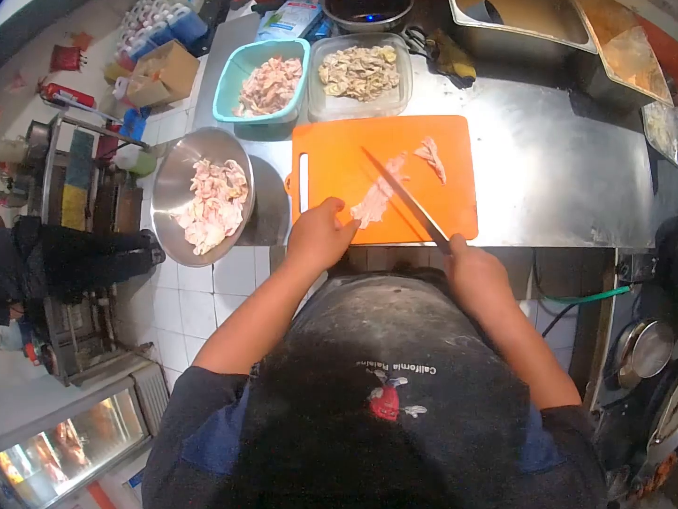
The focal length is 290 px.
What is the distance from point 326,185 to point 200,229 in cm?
27.2

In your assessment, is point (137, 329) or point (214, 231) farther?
point (137, 329)

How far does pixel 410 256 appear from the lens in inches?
51.16

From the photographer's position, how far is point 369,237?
0.516 metres

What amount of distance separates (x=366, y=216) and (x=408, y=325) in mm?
258

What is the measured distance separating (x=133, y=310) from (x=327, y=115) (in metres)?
1.992

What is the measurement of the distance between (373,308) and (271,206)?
327mm

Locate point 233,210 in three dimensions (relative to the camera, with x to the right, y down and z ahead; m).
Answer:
(-0.224, -0.091, 0.573)

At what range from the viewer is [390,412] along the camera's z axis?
0.694 feet

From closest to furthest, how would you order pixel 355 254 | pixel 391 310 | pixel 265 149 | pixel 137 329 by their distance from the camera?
pixel 391 310, pixel 265 149, pixel 355 254, pixel 137 329

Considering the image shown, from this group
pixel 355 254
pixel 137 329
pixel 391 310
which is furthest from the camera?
pixel 137 329

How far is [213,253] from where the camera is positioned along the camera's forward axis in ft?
1.780

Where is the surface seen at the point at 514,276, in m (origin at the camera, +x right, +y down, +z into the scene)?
(0.825, 0.109, 1.174)

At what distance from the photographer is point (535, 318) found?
45.90 inches

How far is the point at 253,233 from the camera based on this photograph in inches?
23.48

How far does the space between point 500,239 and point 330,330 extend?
359 mm

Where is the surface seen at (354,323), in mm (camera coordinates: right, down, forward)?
(17, 80, 328)

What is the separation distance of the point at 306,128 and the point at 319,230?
24.1 cm

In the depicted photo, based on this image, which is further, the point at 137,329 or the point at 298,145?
the point at 137,329

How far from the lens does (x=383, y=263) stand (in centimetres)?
133.6

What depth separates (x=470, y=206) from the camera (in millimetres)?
482

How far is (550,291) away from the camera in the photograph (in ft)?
3.775
